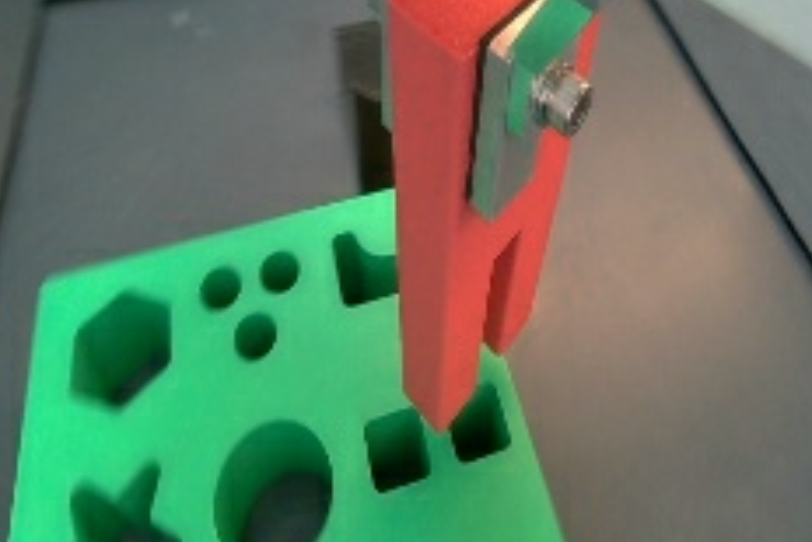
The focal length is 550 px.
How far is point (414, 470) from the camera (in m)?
0.293
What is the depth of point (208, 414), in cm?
26.0
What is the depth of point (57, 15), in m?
0.475
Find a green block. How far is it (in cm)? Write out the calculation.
Location: (180, 389)
Opposite edges: (22, 444), (530, 444)
Span in the image = 530 - 22 = 508 px
Physical span ~ 23.5 cm
Distance from the camera = focal length * physical span / span in the image = 550 * 23.5 / 508 = 25.4 cm
